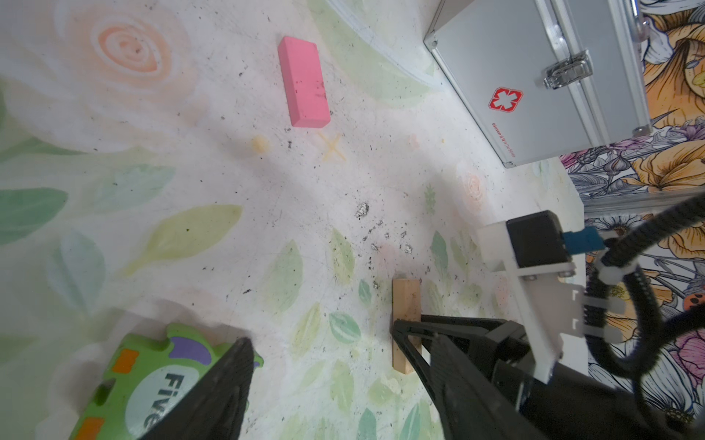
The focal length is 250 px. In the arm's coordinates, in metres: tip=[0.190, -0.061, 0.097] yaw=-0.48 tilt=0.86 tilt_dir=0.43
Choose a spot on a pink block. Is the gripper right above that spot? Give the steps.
Pink block: pixel (309, 112)
Spot straight below the gripper: (263, 313)
Error right in the picture ≈ 0.022 m
Error up in the picture ≈ 0.137 m
Picture right, in the arm's axes = (cos(yaw), sin(yaw)) = (cos(-0.48), sin(-0.48)) = (0.887, -0.462)
Picture up, in the arm's axes = (-sin(yaw), cos(yaw)) = (0.462, 0.887)
Move = error right × picture right + error up × picture up = 0.022 × (0.887, -0.462) + 0.137 × (0.462, 0.887) = (0.083, 0.111) m
New position = tip + move = (0.190, -0.061) + (0.083, 0.111) = (0.273, 0.050) m
Length of the move = √(0.083² + 0.111²) = 0.139 m
Lined up (within 0.02 m)? 0.139 ≥ 0.02, so no
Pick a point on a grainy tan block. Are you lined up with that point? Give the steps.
Grainy tan block: pixel (405, 288)
Spot straight below the gripper: (263, 313)
Error right in the picture ≈ 0.125 m
Error up in the picture ≈ 0.009 m
Picture right, in the arm's axes = (cos(yaw), sin(yaw)) = (cos(-0.48), sin(-0.48)) = (0.887, -0.462)
Picture up, in the arm's axes = (-sin(yaw), cos(yaw)) = (0.462, 0.887)
Move = error right × picture right + error up × picture up = 0.125 × (0.887, -0.462) + 0.009 × (0.462, 0.887) = (0.115, -0.050) m
New position = tip + move = (0.190, -0.061) + (0.115, -0.050) = (0.305, -0.111) m
Length of the move = √(0.115² + (-0.050)²) = 0.125 m
Lined up (within 0.02 m)? 0.125 ≥ 0.02, so no
